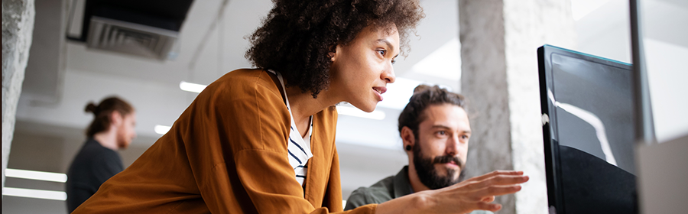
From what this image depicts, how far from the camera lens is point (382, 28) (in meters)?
1.29

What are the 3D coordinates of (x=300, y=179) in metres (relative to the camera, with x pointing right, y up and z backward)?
(-0.12, -0.19, -1.28)

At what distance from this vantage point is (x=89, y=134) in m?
3.08

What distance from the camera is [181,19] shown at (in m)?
3.71

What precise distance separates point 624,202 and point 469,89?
4.67ft

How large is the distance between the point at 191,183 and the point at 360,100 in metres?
0.46

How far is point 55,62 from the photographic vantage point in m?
5.12

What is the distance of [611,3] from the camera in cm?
437

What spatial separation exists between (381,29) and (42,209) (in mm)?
8888

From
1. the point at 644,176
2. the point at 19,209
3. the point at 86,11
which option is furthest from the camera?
the point at 19,209

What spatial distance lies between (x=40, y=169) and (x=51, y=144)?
420 mm

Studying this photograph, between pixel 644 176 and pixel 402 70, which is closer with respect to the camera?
pixel 644 176

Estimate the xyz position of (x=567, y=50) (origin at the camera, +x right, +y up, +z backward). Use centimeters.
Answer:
(47, 12, -100)

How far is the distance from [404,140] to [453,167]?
0.26 metres

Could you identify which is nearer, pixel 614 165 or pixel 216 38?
pixel 614 165

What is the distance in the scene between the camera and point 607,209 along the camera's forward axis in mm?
937

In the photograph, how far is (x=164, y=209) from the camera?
105cm

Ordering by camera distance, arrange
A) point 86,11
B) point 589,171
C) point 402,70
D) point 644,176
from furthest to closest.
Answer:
1. point 402,70
2. point 86,11
3. point 589,171
4. point 644,176

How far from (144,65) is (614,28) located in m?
5.96

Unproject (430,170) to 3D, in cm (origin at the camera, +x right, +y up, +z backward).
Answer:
(35, -26, -194)

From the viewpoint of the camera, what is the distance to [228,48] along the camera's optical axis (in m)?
5.90

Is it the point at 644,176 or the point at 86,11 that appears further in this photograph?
the point at 86,11

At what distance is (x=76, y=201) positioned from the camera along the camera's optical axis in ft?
8.61
